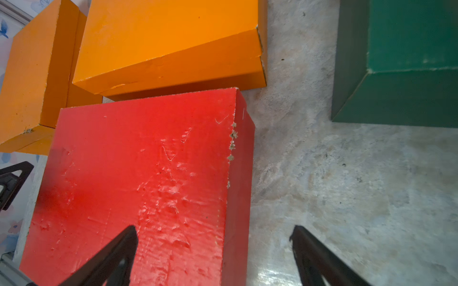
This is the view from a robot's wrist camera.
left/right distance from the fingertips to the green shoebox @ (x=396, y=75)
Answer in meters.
right: 0.125 metres

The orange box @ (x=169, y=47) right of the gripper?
no

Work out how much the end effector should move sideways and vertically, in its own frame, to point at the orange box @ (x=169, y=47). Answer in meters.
left: 0.066 metres; up: 0.099 metres

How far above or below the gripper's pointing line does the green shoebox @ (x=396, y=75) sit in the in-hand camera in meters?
up: 0.077 metres

